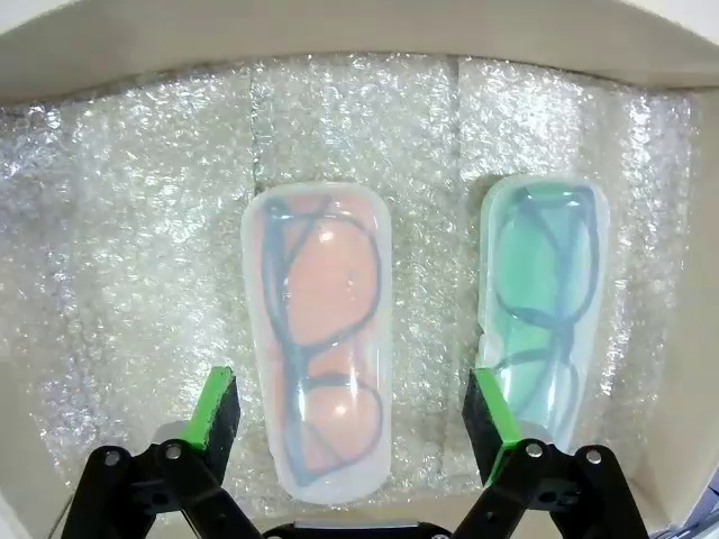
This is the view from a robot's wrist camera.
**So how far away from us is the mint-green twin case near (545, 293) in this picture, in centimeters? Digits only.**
17

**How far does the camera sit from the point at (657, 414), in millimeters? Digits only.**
190

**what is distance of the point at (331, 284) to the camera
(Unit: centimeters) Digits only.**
19

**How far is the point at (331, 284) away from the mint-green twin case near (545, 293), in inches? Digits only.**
4

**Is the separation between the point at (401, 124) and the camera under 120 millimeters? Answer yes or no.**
no

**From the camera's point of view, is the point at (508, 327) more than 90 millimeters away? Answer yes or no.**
yes

